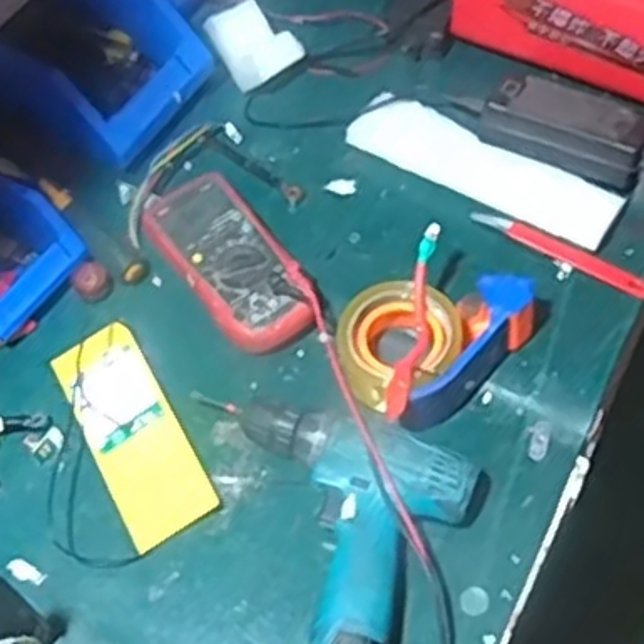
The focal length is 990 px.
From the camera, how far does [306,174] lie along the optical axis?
95.4 centimetres

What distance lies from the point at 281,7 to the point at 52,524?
2.030 feet

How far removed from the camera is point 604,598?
1465 mm

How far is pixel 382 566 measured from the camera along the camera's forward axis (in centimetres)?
69.6

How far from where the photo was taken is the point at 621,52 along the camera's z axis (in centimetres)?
92.8

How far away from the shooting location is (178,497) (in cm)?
76.6

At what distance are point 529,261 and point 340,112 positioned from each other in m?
0.25

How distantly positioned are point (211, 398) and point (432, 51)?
0.45 m

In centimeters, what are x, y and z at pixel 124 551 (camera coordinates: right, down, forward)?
(-15.0, 17.3, 75.2)

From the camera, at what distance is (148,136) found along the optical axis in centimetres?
94.5

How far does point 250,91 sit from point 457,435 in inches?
16.83

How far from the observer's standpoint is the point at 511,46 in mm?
992

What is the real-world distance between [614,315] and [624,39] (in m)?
0.27

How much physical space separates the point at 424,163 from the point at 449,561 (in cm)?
38.1

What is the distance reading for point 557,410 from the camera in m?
0.80

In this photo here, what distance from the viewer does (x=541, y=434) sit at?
796mm

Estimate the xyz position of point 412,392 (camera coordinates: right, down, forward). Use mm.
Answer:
(70, 54, 763)

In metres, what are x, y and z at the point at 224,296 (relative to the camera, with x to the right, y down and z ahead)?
(-0.082, -0.021, 0.831)
